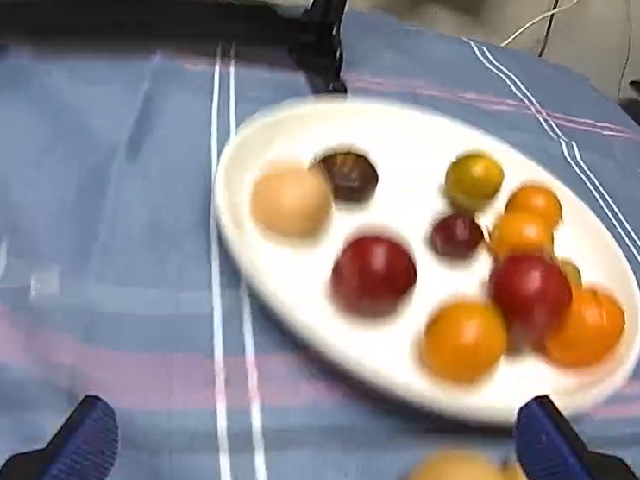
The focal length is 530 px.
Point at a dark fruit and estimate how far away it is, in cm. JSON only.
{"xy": [373, 270], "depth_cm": 22.8}
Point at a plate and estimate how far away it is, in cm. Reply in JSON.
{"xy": [411, 146], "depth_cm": 36.8}
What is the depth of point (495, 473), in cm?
17.7
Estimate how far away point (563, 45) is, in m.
1.131
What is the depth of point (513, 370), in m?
0.245
